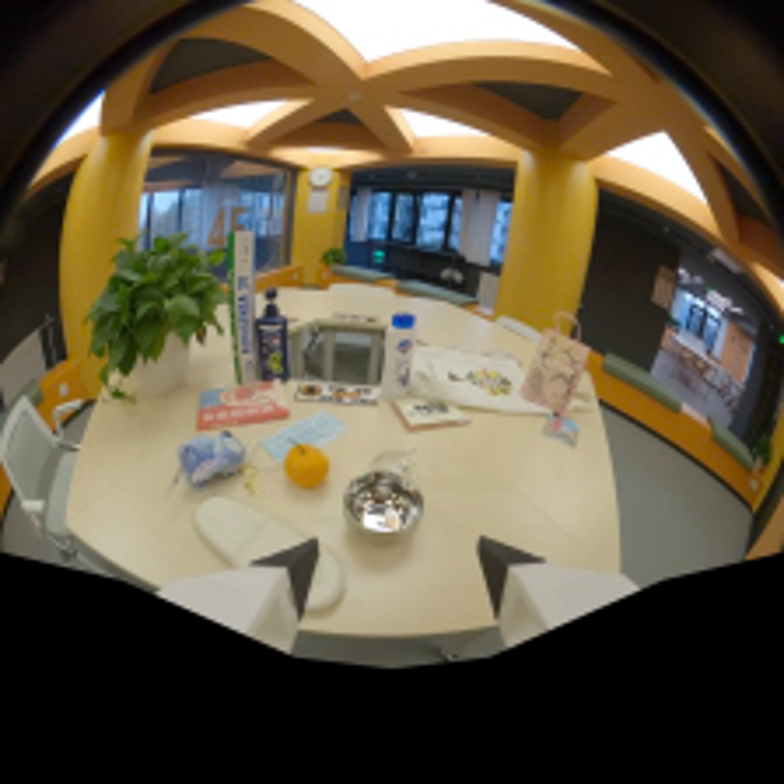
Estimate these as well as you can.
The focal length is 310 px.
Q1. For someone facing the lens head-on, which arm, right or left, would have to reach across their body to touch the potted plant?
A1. left

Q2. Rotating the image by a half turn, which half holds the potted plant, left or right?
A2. right

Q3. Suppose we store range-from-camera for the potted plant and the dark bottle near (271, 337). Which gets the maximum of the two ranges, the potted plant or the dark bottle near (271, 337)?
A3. the dark bottle

